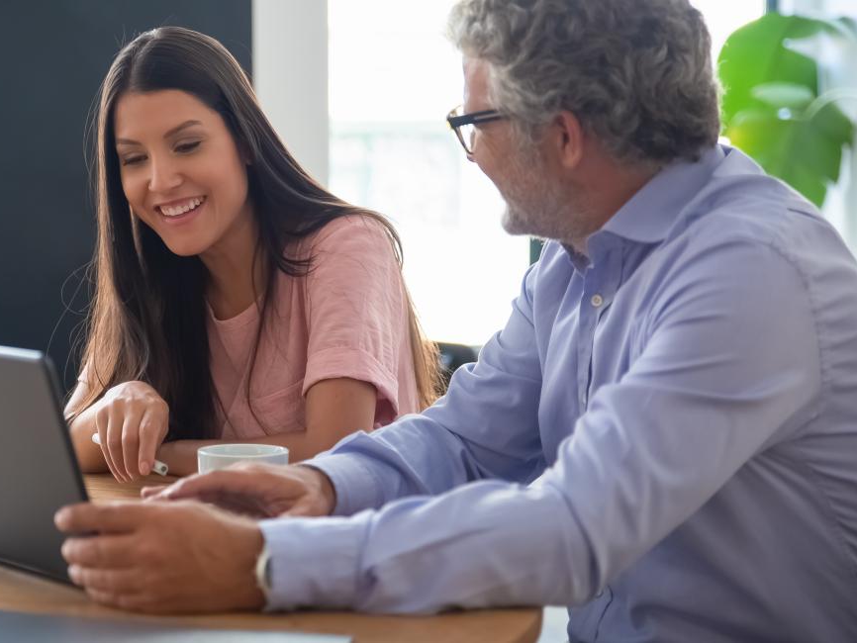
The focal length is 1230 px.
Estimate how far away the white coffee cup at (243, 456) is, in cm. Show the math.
Edge pixels: (197, 460), (288, 451)
Actual span ≈ 10.8 cm
Span in the image = √((288 - 197)² + (460 - 451)²) = 91 px
Depth = focal length · actual span / span in the image = 1230 · 10.8 / 91 = 146.0 cm
